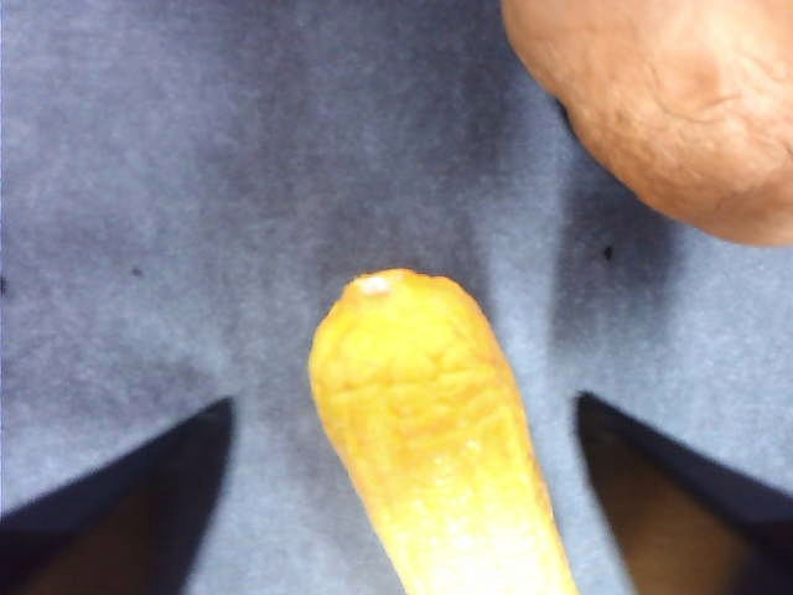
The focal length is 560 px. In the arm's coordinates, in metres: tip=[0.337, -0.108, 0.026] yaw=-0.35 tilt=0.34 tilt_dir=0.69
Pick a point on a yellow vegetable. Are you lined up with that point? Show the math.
Yellow vegetable: pixel (434, 435)
Where the gripper would land: (405, 412)
Error right in the picture ≈ 0.001 m
Error up in the picture ≈ 0.003 m
Picture right, in the arm's axes = (cos(yaw), sin(yaw)) = (cos(-0.35), sin(-0.35)) = (0.939, -0.343)
Picture up, in the arm's axes = (-sin(yaw), cos(yaw)) = (0.343, 0.939)
Move = error right × picture right + error up × picture up = 0.001 × (0.939, -0.343) + 0.003 × (0.343, 0.939) = (0.002, 0.002) m
New position = tip + move = (0.337, -0.108) + (0.002, 0.002) = (0.339, -0.106) m
Distance to move = √(0.002² + 0.002²) = 0.003 m
Lined up (within 0.02 m)? 0.003 < 0.02, so yes
